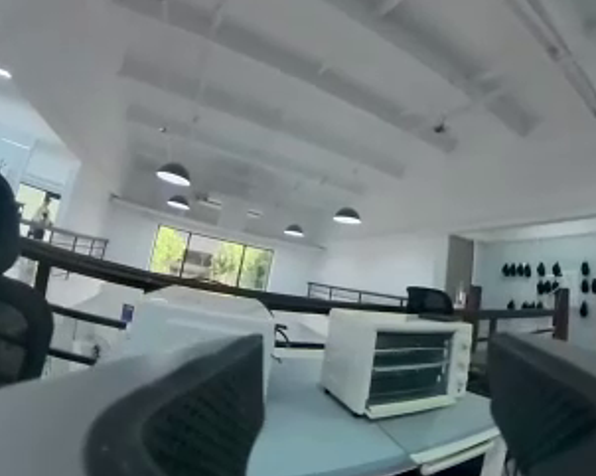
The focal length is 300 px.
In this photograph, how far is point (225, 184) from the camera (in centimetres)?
677.9

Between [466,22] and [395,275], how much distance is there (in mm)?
4894

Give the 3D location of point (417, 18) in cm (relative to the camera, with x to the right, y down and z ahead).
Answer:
(107.2, -216.0, 226.8)

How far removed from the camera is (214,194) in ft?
22.161

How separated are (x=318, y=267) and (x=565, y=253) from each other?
5177 millimetres

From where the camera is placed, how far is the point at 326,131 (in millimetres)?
5098

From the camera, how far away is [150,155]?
6535 millimetres

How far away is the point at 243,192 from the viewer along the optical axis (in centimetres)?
695.6

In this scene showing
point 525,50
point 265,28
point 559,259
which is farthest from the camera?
point 559,259

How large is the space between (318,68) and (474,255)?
15.637 feet

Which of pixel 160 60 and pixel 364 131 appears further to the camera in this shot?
pixel 364 131

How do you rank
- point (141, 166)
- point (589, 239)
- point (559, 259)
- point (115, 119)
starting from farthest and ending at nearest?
point (141, 166) > point (115, 119) > point (559, 259) > point (589, 239)

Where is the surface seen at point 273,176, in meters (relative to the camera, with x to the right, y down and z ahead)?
(-0.584, -1.371, 6.759)

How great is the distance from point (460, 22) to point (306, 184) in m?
4.897

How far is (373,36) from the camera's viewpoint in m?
2.707

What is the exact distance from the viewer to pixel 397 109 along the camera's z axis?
3.940 m

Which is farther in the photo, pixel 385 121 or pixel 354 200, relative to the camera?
pixel 354 200

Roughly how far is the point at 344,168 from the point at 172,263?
411.6 cm

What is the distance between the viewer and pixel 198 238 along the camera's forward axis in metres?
6.503

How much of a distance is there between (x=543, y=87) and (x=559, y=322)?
289.6 centimetres

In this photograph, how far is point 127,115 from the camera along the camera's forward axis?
208.43 inches

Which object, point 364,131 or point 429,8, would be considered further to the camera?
point 364,131

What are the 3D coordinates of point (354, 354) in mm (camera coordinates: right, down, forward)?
(142, 322, 793)
